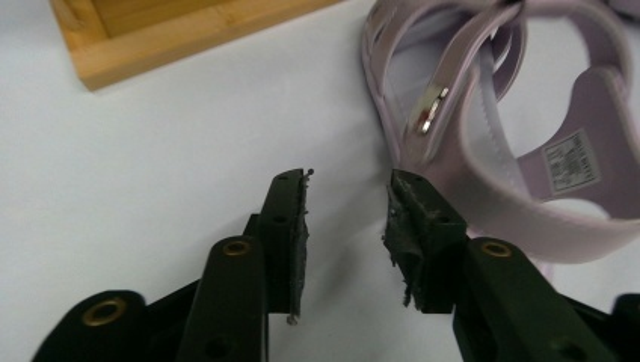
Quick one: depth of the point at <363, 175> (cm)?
15.0
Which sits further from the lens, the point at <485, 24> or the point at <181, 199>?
point at <181, 199>
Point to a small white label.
<571, 160>
